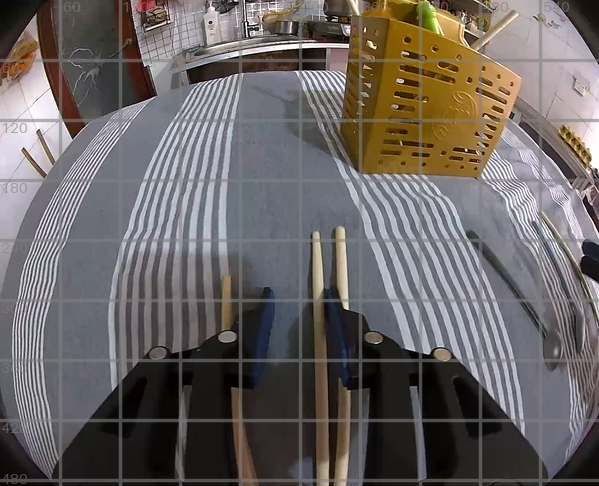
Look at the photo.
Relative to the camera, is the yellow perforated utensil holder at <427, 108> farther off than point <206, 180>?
Nope
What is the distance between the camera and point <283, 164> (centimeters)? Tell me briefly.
The photo places point <283, 164> at a depth of 18.5 cm.
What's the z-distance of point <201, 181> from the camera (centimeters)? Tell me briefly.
Point <201, 181> lies at roughly 17.3 cm from the camera.
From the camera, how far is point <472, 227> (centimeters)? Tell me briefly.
Point <472, 227> sits 15.2 cm from the camera.
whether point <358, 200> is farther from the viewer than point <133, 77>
Nope
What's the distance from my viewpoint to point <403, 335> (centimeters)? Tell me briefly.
The photo places point <403, 335> at a depth of 11.0 cm.
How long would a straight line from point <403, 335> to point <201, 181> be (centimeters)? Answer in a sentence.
The direct distance between point <403, 335> and point <201, 181> works out to 18.0 cm.
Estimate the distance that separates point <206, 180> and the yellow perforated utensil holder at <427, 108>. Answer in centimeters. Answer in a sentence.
The distance separating point <206, 180> and the yellow perforated utensil holder at <427, 108> is roughly 18.2 cm.
